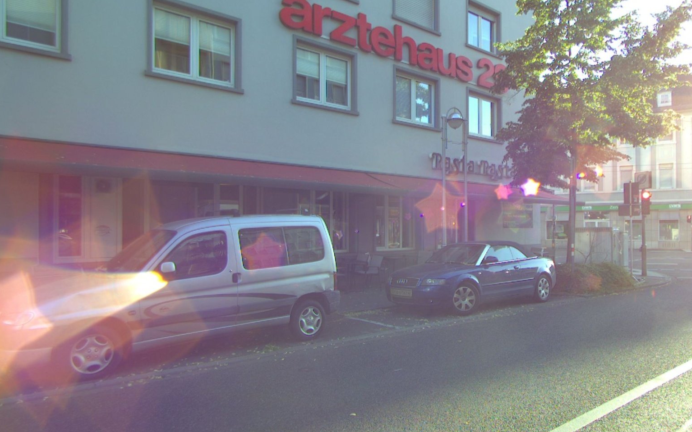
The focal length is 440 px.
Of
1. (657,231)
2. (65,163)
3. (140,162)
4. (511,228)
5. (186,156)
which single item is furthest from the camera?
(657,231)

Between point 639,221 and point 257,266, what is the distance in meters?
40.6

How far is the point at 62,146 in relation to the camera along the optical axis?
8317 mm

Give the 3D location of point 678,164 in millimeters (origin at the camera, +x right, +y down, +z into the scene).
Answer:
(27785, -4116, 35348)

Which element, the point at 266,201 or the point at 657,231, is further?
the point at 657,231

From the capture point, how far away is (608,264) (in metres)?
11.8

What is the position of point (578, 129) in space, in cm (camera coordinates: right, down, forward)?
(668, -238, 1235)

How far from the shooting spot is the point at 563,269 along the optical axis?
36.6ft

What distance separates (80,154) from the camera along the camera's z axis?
313 inches

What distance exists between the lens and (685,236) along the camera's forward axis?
35.0 metres

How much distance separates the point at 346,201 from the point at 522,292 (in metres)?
5.32

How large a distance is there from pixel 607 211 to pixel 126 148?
131 feet

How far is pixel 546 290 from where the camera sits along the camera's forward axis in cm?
983

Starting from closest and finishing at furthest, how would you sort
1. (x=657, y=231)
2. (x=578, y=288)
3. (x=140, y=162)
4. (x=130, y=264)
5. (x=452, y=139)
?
(x=130, y=264) < (x=140, y=162) < (x=578, y=288) < (x=452, y=139) < (x=657, y=231)

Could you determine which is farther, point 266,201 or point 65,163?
point 266,201

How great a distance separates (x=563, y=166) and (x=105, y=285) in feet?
42.2

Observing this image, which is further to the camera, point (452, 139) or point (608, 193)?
point (608, 193)

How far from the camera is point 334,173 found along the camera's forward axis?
11.3 meters

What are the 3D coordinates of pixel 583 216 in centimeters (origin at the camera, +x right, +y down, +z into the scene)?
(2177, 7, 3930)

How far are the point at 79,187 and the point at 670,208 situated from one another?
137ft

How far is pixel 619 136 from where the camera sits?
37.7 ft

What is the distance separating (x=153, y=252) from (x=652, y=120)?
455 inches

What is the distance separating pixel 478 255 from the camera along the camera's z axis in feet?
28.8
